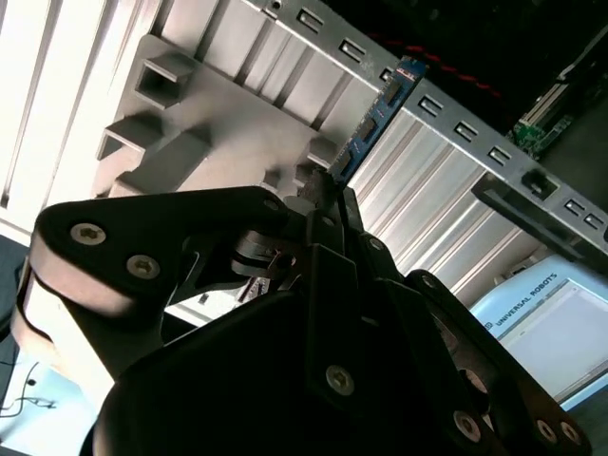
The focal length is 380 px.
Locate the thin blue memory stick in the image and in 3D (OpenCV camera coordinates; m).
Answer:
(372, 128), at (0.028, -0.039, 0.151)

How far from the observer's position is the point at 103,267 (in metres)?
0.071

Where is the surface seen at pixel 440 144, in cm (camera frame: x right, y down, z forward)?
(13.0, -7.6, 35.4)

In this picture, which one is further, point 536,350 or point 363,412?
point 536,350

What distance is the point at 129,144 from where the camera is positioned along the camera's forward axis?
317 millimetres

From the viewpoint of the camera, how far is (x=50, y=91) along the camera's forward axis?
0.343 m

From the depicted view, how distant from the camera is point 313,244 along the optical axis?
0.103 meters

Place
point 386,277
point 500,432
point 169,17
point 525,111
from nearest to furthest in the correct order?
point 500,432
point 386,277
point 525,111
point 169,17

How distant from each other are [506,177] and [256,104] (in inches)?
8.81

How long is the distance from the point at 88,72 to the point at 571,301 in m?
0.530

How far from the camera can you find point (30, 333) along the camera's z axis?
0.086m

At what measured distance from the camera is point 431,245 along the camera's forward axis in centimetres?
40.7

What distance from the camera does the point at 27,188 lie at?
39.2 cm

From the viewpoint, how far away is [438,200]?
1.253 ft

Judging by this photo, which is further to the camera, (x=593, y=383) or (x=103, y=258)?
(x=593, y=383)

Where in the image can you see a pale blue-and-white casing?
(541,313)

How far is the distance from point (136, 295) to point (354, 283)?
51 mm

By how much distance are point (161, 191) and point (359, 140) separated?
0.143m

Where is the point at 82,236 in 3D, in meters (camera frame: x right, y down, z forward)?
(-0.045, 0.002, 0.076)
